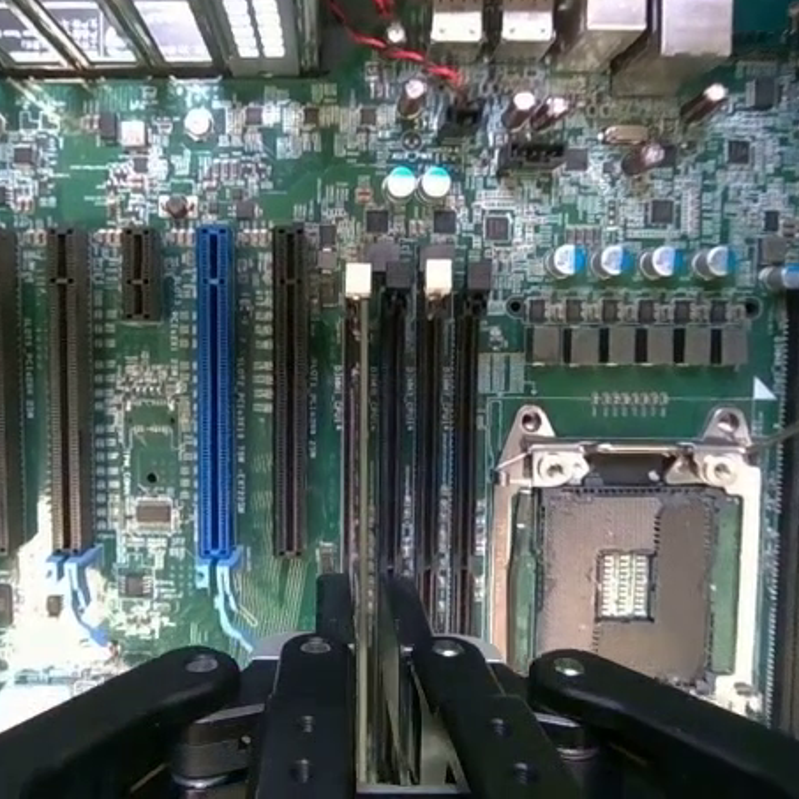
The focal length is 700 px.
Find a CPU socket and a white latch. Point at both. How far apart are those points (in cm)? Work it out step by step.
CPU socket: at (625, 561), depth ≈ 19.6 cm
White latch: at (360, 279), depth ≈ 17.7 cm
Offset in the image plane ≈ 10.8 cm
Depth offset = 19.6 - 17.7 = 1.9 cm
Total distance = √(offset in the image plane² + depth offset²) = √(10.8² + 1.9²) = 11.0 cm
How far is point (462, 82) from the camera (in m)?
0.189
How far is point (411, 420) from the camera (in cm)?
19.4
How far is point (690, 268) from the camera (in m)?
0.192
